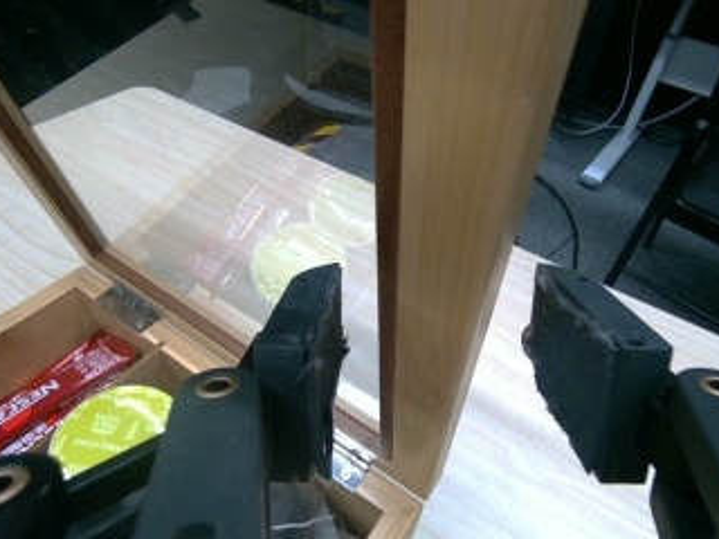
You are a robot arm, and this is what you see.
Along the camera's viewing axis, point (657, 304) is 1.208 m out.
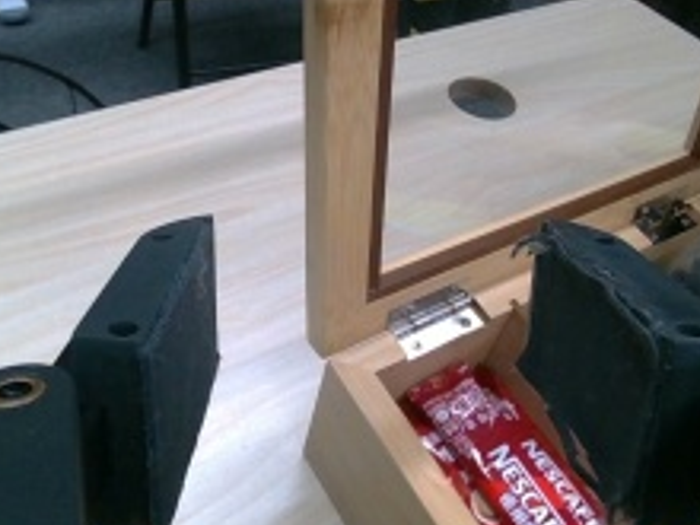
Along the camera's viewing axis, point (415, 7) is 0.195 m out.
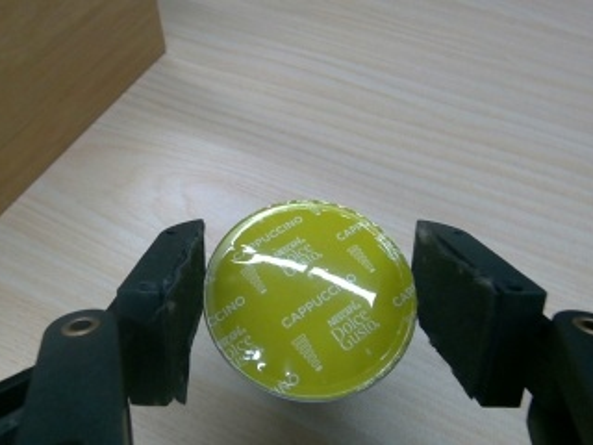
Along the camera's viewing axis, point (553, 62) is 0.256 m out.
